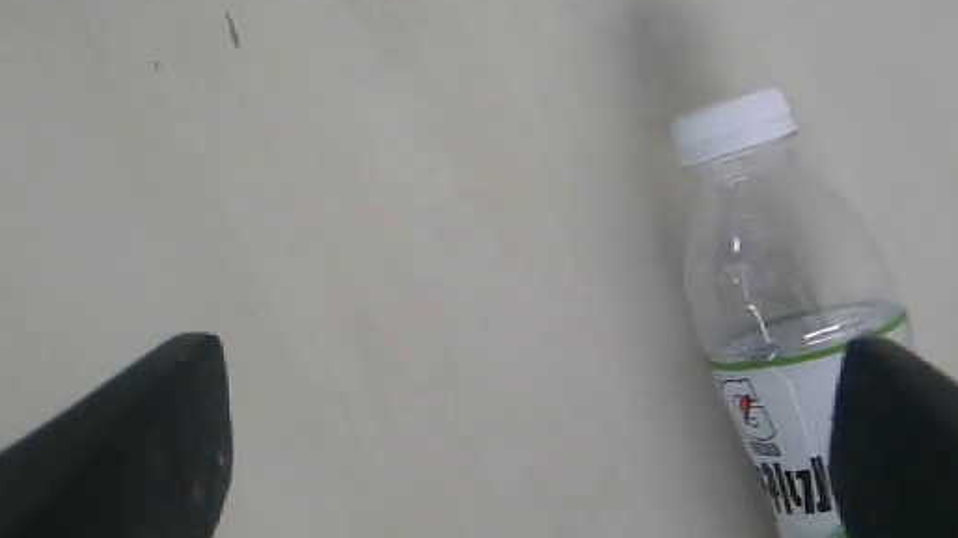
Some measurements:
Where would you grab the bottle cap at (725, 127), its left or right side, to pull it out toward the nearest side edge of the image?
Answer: right
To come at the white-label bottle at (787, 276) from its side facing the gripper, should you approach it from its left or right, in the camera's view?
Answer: left
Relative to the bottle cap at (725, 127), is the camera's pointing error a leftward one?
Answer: yes
